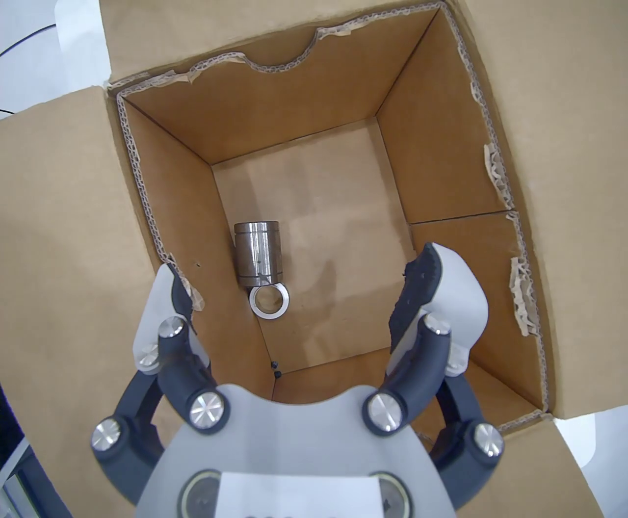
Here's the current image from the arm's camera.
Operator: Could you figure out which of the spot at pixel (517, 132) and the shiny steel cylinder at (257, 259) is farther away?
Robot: the shiny steel cylinder at (257, 259)
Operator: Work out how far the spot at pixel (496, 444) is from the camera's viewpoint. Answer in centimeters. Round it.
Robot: 6 centimeters
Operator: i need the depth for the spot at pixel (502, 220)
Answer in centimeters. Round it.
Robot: 15 centimeters
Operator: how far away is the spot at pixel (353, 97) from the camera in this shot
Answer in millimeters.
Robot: 230 millimeters
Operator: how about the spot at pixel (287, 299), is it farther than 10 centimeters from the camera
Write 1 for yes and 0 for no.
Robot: 1
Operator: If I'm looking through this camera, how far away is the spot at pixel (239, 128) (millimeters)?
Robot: 227 millimeters
